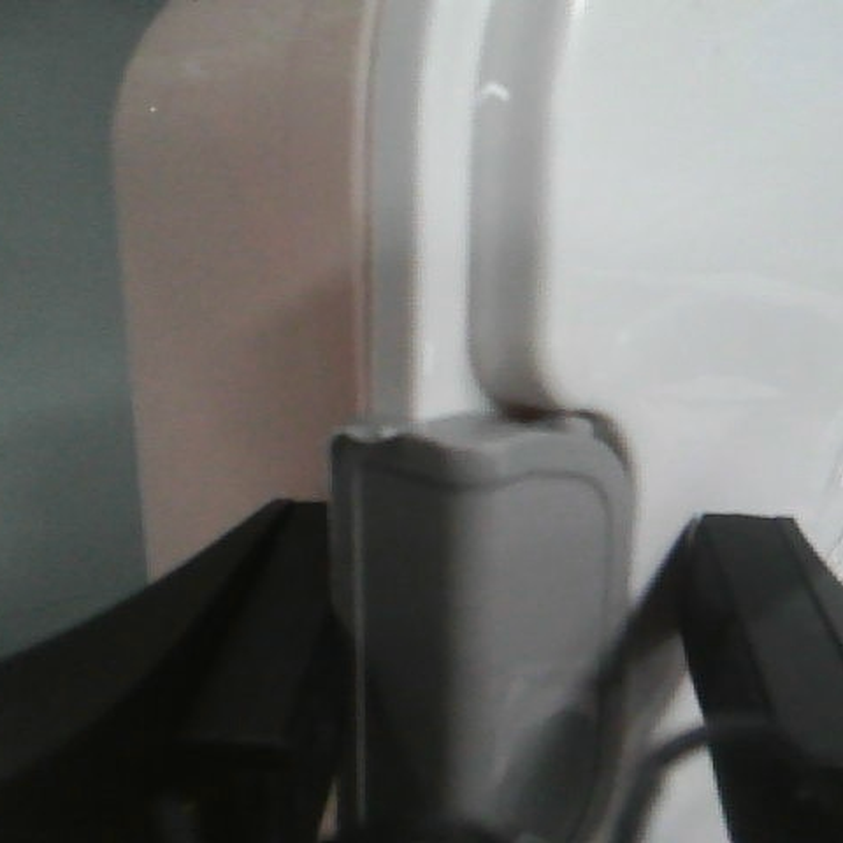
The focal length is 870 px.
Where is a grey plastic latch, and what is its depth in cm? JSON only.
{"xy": [485, 525], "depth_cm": 8.2}
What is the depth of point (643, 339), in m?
0.102
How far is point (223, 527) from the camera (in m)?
0.125
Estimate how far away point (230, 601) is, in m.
0.085
